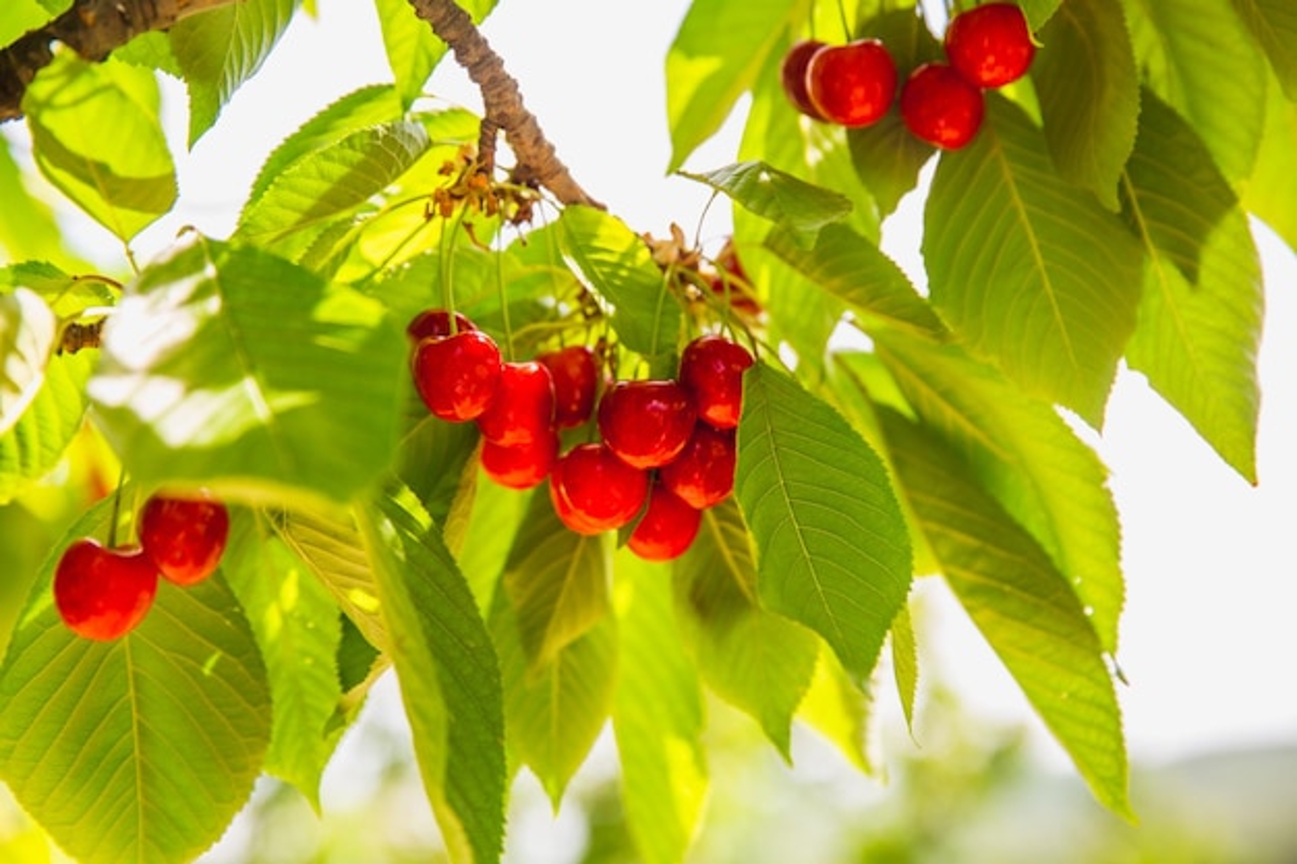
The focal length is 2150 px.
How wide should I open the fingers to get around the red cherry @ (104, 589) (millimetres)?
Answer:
It measures about 22 mm.
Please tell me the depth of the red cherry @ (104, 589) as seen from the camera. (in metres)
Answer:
Somewhere near 0.471 m.
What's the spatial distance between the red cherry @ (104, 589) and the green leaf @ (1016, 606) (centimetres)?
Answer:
24.3 cm or so.
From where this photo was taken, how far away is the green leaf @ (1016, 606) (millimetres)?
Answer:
577 mm from the camera.
